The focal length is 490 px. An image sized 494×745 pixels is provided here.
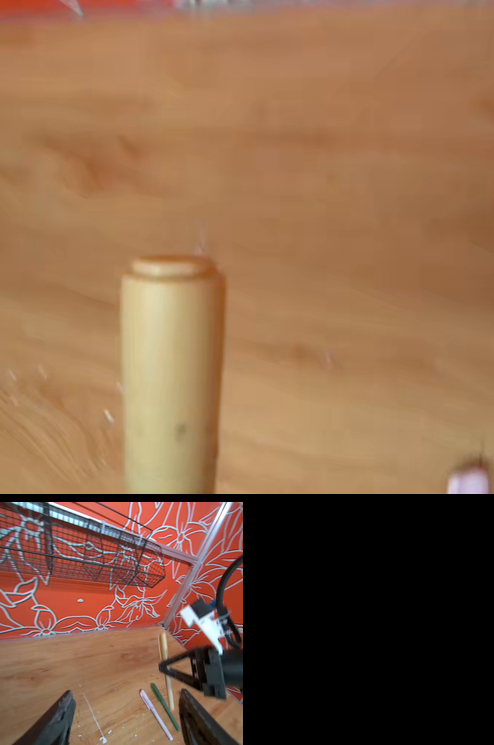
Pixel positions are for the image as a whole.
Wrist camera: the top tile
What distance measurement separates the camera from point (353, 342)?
0.303 metres

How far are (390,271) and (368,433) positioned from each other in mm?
91

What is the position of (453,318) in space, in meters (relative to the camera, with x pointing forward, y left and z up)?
(0.297, -0.112, -0.039)

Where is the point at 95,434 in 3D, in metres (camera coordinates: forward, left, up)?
(0.312, 0.102, -0.117)

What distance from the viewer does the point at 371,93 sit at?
37.1 cm

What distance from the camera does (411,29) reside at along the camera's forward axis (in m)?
0.384

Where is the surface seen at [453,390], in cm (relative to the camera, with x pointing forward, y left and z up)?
(28.2, -10.7, -7.3)

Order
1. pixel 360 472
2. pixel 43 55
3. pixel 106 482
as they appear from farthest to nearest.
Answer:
pixel 43 55
pixel 106 482
pixel 360 472

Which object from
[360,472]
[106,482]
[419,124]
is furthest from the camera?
[419,124]

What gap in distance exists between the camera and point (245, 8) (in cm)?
43.6

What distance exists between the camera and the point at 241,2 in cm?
44.5

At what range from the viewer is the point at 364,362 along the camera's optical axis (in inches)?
11.71

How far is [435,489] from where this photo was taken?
0.870ft

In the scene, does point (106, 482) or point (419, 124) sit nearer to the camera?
point (106, 482)

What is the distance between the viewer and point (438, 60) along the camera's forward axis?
0.368 meters

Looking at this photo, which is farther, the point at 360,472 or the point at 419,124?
the point at 419,124

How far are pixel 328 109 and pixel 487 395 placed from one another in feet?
0.664

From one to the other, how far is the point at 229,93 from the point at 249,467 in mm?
261

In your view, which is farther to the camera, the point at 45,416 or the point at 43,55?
the point at 43,55

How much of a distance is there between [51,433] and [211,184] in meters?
0.202

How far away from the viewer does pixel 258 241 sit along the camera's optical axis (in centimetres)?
34.3

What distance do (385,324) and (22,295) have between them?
0.878 feet

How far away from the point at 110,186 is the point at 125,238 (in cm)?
5.0
